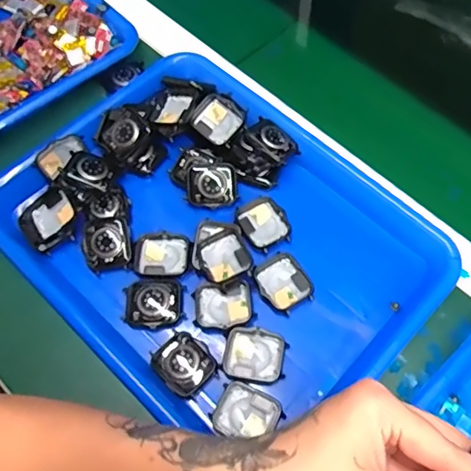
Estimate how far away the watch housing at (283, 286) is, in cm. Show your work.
Edge pixels: (266, 260), (296, 305)
Physical size ≈ 4.3 cm
Size in pixels = √((296 − 266)² + (305 − 260)²) = 54 px
Focal length ≈ 500 px
Depth = focal length × physical size / size in pixels = 500 × 4.3 / 54 = 39.8 cm
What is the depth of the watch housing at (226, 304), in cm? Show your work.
Edge pixels: (195, 304), (251, 304)
Physical size ≈ 4.4 cm
Size in pixels = 251 − 195 = 56 px
Depth = focal length × physical size / size in pixels = 500 × 4.4 / 56 = 39.3 cm
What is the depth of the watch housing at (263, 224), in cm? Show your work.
Edge pixels: (251, 201), (273, 244)
Physical size ≈ 4.2 cm
Size in pixels = √((273 − 251)² + (244 − 201)²) = 48 px
Depth = focal length × physical size / size in pixels = 500 × 4.2 / 48 = 43.8 cm
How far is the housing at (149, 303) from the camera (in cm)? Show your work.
Edge pixels: (125, 303), (182, 303)
Physical size ≈ 4.4 cm
Size in pixels = 182 − 125 = 57 px
Depth = focal length × physical size / size in pixels = 500 × 4.4 / 57 = 38.6 cm
